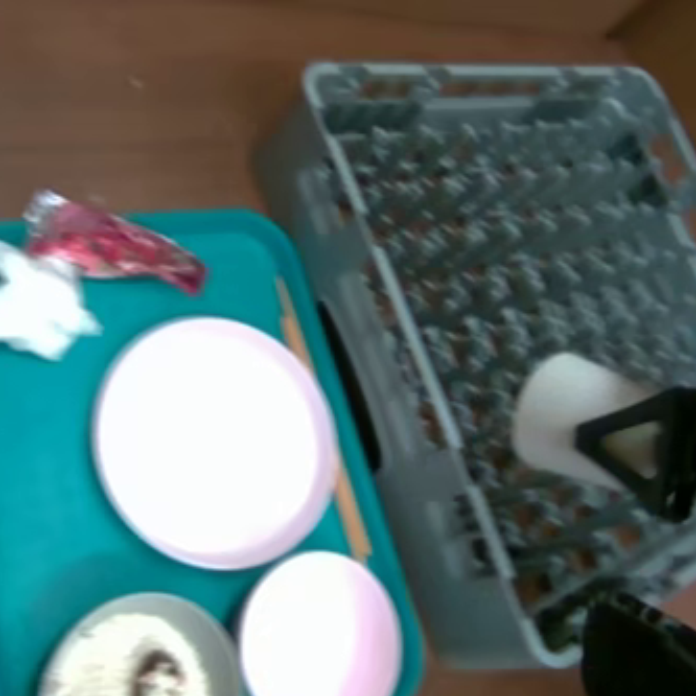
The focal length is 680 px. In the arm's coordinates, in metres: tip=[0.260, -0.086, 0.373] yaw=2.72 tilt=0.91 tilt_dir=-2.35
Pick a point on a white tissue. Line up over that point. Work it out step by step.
White tissue: at (28, 314)
Going straight down, the gripper lands at: (14, 632)
Error right in the image ≈ -0.023 m, after correcting for the viewing angle (in raw pixels, the point is right of the landing spot)
Error up in the image ≈ 0.200 m
Image right, in the arm's axes = (cos(yaw), sin(yaw)) = (cos(2.72), sin(2.72)) = (-0.912, 0.409)
Image up, in the arm's axes = (-sin(yaw), cos(yaw)) = (-0.409, -0.912)
Move = error right × image right + error up × image up = -0.023 × (-0.912, 0.409) + 0.200 × (-0.409, -0.912) = (-0.061, -0.192) m
Target = tip + move = (0.260, -0.086) + (-0.061, -0.192) = (0.199, -0.278) m
Length of the move = √((-0.061)² + (-0.192)²) = 0.201 m
Lined up to begin with (within 0.02 m)? 0.201 ≥ 0.02, so no
